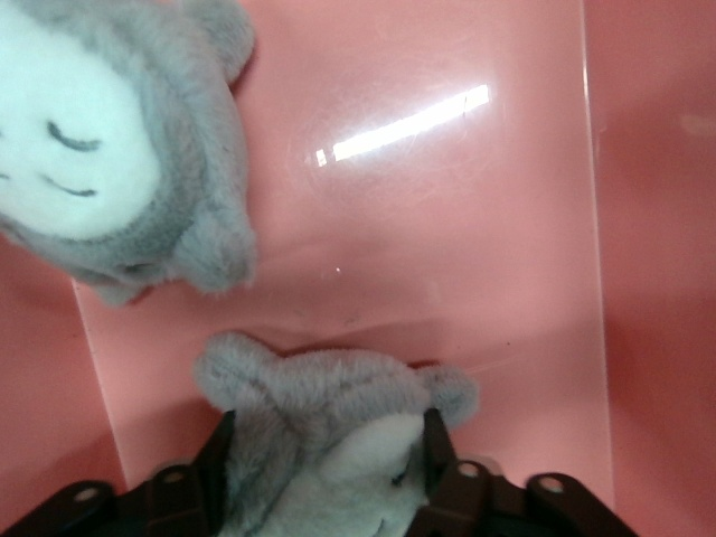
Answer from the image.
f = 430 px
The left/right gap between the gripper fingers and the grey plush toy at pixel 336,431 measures 0.3 cm to the right.
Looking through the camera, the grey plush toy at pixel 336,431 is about 14.0 cm away.
